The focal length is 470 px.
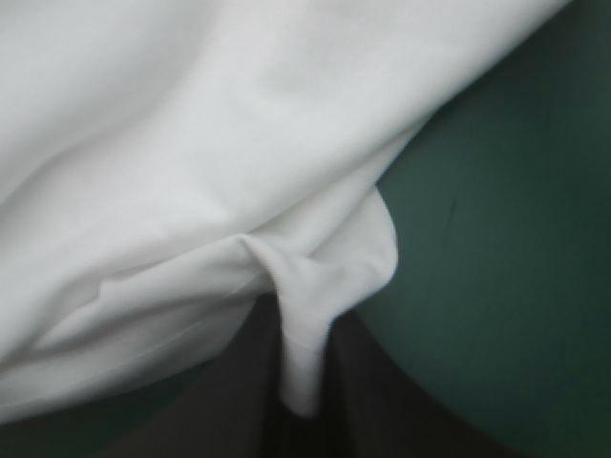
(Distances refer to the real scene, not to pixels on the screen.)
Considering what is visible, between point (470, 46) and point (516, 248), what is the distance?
1.98 inches

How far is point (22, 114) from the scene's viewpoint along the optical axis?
0.356ft

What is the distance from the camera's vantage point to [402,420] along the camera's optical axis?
6.7 centimetres

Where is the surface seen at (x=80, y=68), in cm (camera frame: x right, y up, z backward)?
(-5.2, 3.2, -11.1)

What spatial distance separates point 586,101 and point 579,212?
0.029 m

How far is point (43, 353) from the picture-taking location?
0.343 feet

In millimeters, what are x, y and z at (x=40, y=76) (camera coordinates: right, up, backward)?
(-61, 30, -111)

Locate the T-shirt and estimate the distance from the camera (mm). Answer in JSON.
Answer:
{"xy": [297, 316], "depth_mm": 101}

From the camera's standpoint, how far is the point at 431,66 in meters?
0.110

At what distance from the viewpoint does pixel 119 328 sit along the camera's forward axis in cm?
10.6

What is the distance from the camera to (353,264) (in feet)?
0.369

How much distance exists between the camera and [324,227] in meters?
0.110

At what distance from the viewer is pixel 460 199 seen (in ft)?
0.391

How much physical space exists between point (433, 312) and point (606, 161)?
59 millimetres

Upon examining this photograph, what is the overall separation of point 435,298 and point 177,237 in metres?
0.063
